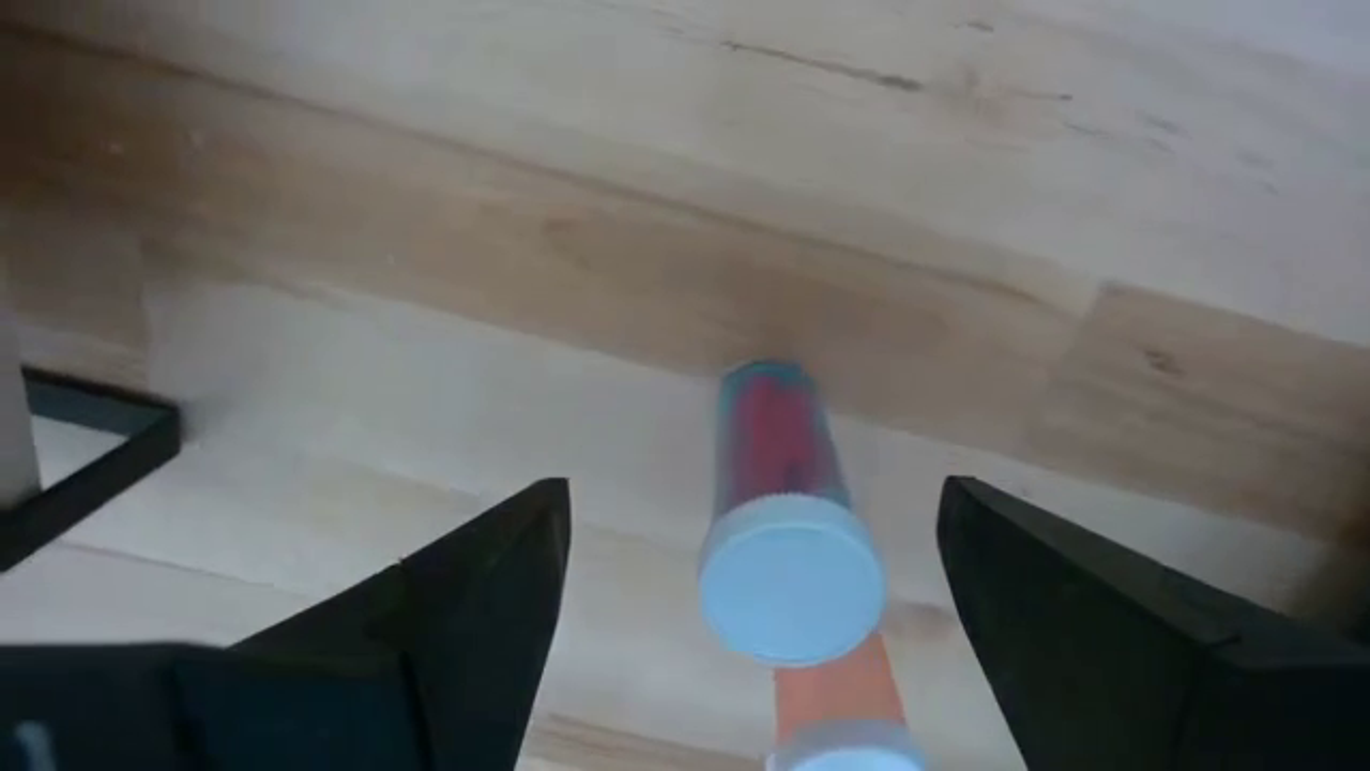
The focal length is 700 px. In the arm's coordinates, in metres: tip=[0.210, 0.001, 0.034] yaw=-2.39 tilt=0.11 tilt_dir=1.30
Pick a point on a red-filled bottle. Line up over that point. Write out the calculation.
Red-filled bottle: pixel (775, 493)
Going straight down, the gripper lands at: (759, 506)
Error right in the image: about 0.002 m
Error up in the image: about 0.006 m
Image right, in the arm's axes = (cos(yaw), sin(yaw)) = (cos(-2.39), sin(-2.39)) = (-0.731, -0.683)
Image up, in the arm's axes = (-sin(yaw), cos(yaw)) = (0.683, -0.731)
Move = error right * image right + error up * image up = 0.002 * (-0.731, -0.683) + 0.006 * (0.683, -0.731) = (0.003, -0.006) m
Target = tip + move = (0.210, 0.001) + (0.003, -0.006) = (0.213, -0.005) m
Length of the move = sqrt(0.003^2 + (-0.006)^2) = 0.007 m
Lined up to begin with (within 0.02 m)? 0.007 < 0.02, so yes
